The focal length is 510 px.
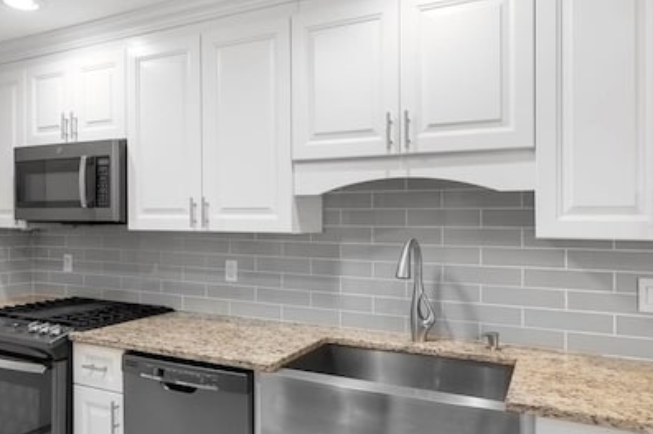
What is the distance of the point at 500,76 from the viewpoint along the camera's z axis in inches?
70.2

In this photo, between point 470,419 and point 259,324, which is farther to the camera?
point 259,324

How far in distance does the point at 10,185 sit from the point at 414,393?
2.62 metres

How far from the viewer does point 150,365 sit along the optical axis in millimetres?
1958

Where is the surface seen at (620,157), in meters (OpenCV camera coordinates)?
(0.92, -0.18, 1.63)

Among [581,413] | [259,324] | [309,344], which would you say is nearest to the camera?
[581,413]

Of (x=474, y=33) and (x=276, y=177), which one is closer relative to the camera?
(x=474, y=33)

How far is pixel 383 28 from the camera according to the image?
197 cm

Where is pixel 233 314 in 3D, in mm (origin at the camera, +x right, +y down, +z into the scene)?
(-491, 514, 2650)

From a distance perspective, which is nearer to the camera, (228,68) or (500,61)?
(500,61)

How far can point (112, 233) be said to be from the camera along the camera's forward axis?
305 cm

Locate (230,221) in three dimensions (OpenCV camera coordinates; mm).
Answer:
(-435, 25, 2290)

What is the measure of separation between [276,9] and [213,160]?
70 cm

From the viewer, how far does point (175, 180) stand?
2423 millimetres

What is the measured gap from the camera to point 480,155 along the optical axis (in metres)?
1.82

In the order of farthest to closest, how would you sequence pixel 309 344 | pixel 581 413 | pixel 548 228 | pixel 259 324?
pixel 259 324
pixel 309 344
pixel 548 228
pixel 581 413

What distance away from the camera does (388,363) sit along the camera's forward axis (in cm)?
208

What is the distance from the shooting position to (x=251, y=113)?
2.23 m

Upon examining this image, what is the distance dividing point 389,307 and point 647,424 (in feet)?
3.80

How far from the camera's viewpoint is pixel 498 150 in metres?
1.79

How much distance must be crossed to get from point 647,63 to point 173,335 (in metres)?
1.98

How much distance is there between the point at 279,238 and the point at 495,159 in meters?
1.14

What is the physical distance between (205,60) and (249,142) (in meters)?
0.45
